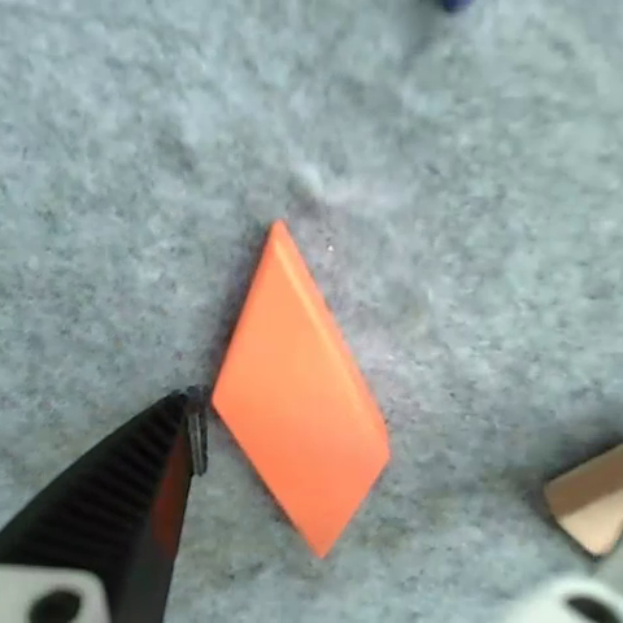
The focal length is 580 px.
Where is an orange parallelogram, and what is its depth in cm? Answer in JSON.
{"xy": [300, 396], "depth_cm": 10.2}
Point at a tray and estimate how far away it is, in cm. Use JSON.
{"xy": [601, 493], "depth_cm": 10.8}
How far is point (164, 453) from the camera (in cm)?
10.7
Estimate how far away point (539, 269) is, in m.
0.096
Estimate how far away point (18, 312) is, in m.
0.111
